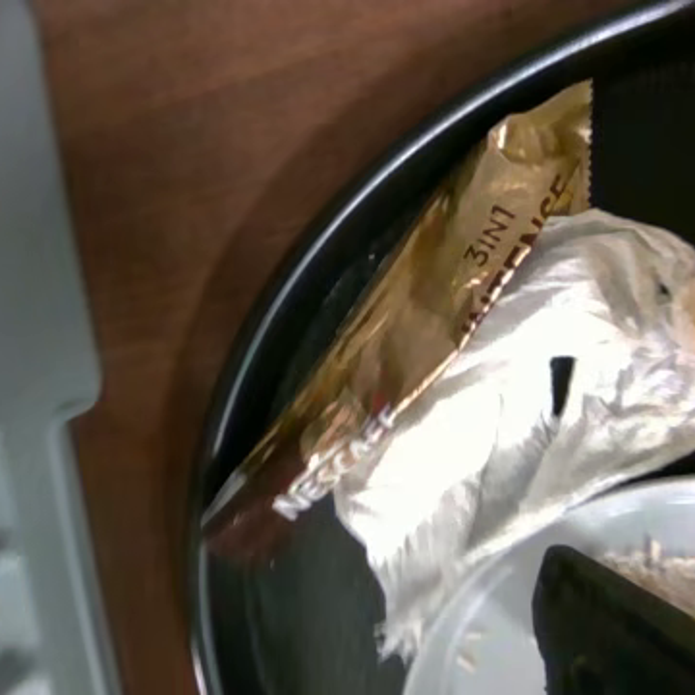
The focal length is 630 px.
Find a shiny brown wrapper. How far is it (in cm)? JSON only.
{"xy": [520, 182], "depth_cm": 17.1}
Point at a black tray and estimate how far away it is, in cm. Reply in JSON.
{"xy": [288, 616], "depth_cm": 22.8}
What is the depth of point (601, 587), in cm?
7.8
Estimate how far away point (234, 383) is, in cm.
20.6
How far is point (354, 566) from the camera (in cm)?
22.0
